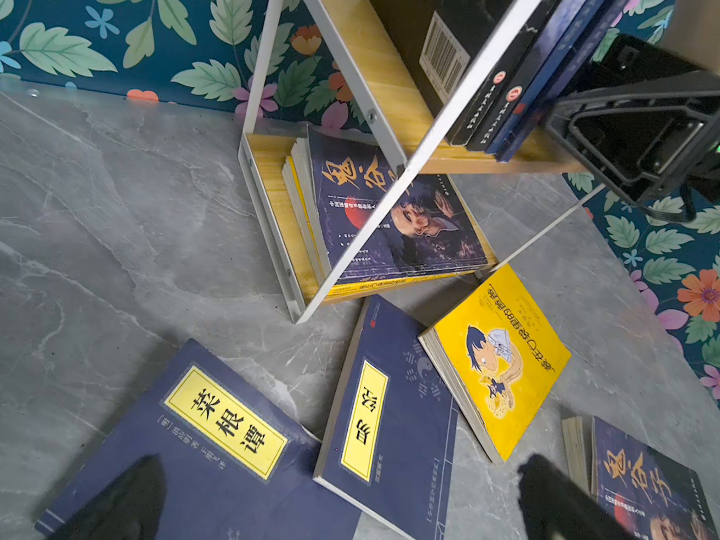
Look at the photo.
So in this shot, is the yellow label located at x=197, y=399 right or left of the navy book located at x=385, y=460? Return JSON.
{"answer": "left"}
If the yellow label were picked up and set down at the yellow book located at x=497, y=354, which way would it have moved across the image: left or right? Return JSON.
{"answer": "right"}
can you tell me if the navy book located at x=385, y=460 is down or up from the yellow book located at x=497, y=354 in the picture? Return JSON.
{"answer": "down"}
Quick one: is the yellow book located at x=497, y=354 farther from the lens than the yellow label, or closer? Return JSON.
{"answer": "farther"}
